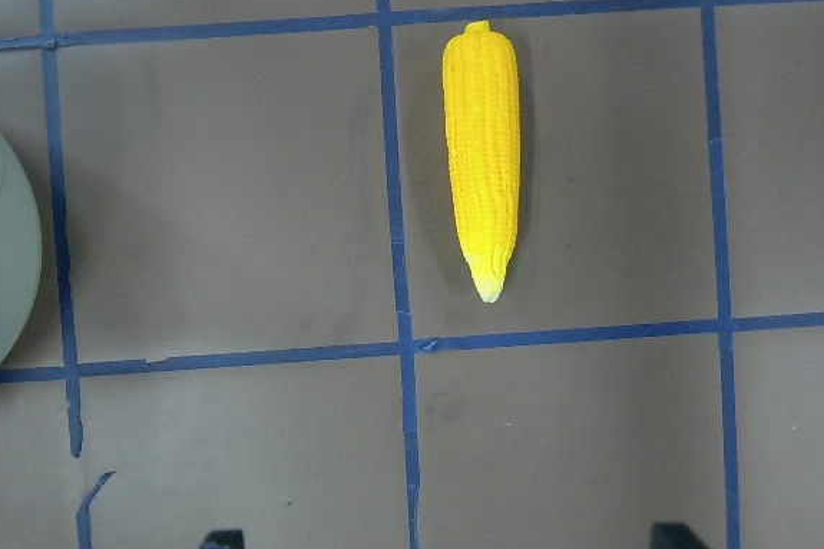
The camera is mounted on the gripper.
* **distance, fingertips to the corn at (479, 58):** 35.7 centimeters
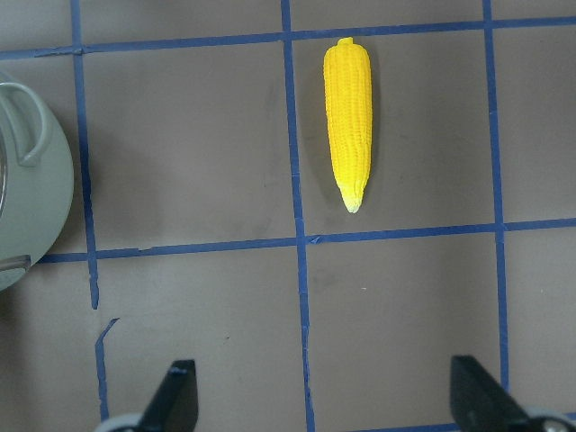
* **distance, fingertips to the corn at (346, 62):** 36.1 centimeters
